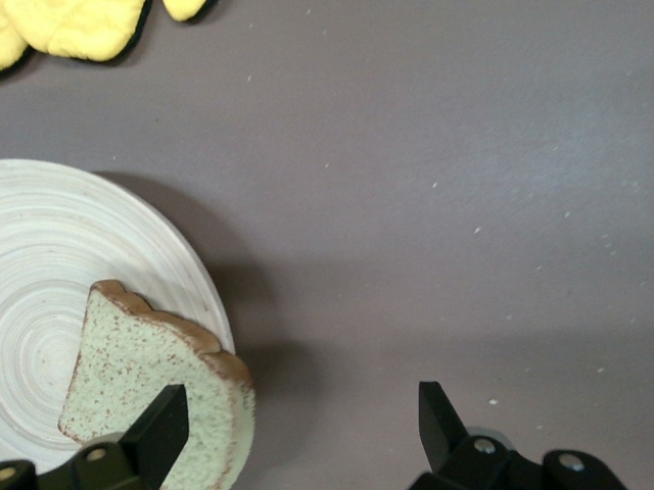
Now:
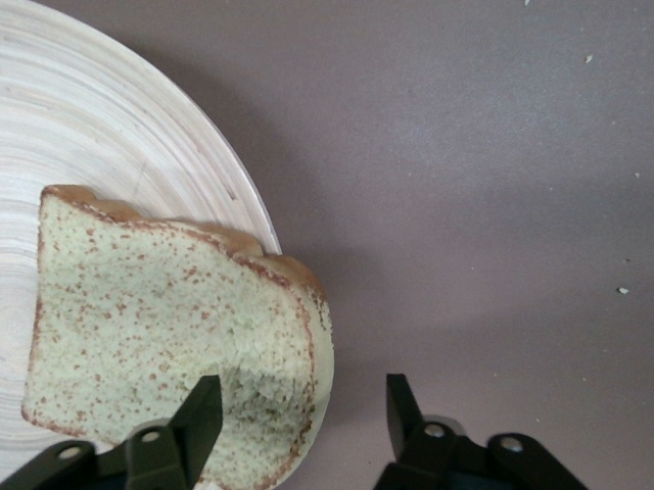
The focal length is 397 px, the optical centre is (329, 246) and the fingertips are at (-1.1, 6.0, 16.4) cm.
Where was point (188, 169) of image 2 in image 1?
[182, 285]
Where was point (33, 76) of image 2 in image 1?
[95, 213]
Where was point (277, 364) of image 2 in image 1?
[213, 427]
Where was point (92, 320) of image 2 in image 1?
[110, 373]
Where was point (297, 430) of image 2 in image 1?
[220, 472]
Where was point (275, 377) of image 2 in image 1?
[212, 434]
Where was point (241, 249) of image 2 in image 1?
[204, 348]
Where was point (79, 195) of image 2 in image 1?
[113, 290]
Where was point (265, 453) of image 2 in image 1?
[201, 483]
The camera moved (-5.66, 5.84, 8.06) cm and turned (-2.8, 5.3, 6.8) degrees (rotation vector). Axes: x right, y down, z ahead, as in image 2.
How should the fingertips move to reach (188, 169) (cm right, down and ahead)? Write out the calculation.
Same point in image 1: (182, 285)
Lens distortion: small
Without the rotation = (182, 285) rotated by (2.8, -5.3, -6.8) degrees = (144, 287)
Shift in y = 287 - 169 = 118 px
Pixels from centre = 287 - 246 = 41 px
Depth = (focal length × move down - pixels from centre × move ahead) / shift = (397 × 5.84 - 41 × 8.06) / 118 = (2318.48 - 330.46) / 118 = 1988.02 / 118 = 16.8 cm
Right of the camera = (x - centre x) × depth / focal length = (188 - 329) × 16.8 / 397 = -6.0 cm
Down from the camera = (y - centre y) × depth / focal length = (169 - 246) × 16.8 / 397 = -3.3 cm
Offset = (right, down, depth) - fingertips = (-6.0, -3.3, 16.8) - (-1.1, 6.0, 16.4) = (-4.9, -9.3, 0.4) cm
Between the fingers? no
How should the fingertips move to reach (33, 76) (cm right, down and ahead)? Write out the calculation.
Same point in image 1: (95, 213)
Lens distortion: small
Without the rotation = (95, 213) rotated by (2.8, -5.3, -6.8) degrees = (38, 223)
Shift in y = 223 - 76 = 147 px
Pixels from centre = 223 - 246 = -23 px
Depth = (focal length × move down - pixels from centre × move ahead) / shift = (397 × 5.84 - (-23) × 8.06) / 147 = (2318.48 - (-185.38)) / 147 = 2503.86 / 147 = 17.0 cm
Right of the camera ≈ -12.9 cm
Down from the camera ≈ -7.4 cm
Offset = (right, down, depth) - fingertips = (-12.9, -7.4, 17.0) - (-1.1, 6.0, 16.4) = (-11.8, -13.4, 0.6) cm
Between the fingers? no
